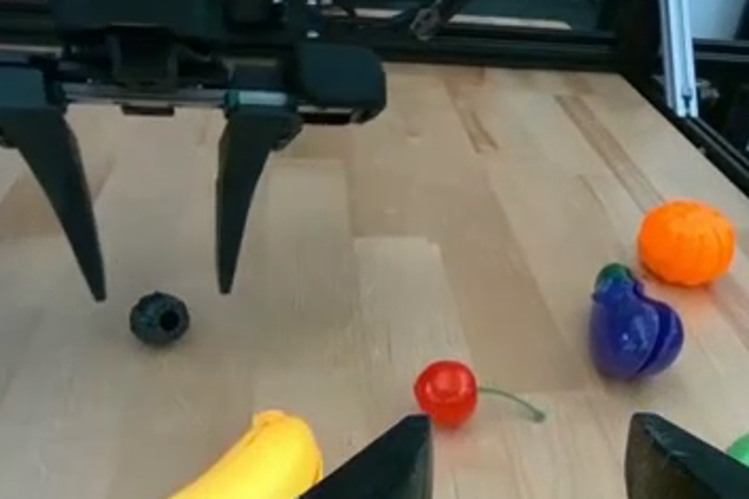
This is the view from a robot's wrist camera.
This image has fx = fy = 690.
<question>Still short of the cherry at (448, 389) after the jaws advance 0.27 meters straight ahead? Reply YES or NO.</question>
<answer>NO</answer>
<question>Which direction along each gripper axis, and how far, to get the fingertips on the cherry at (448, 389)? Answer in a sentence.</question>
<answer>Shift 18 millimeters to the left, 58 millimeters down and 144 millimeters forward.</answer>
